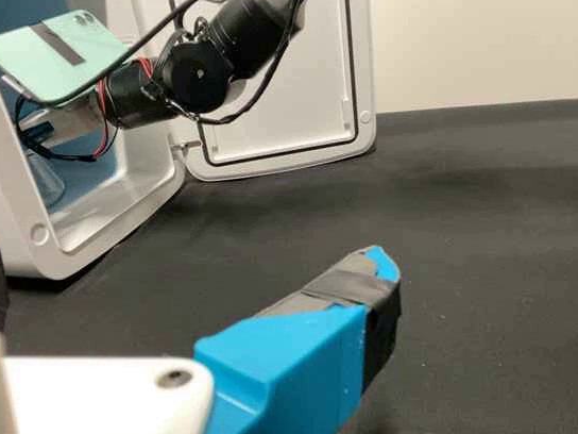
* **the open door located at <278, 97> z distance from camera:** 61 centimetres
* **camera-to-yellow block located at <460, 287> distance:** no yellow block visible
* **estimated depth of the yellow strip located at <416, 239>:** not visible
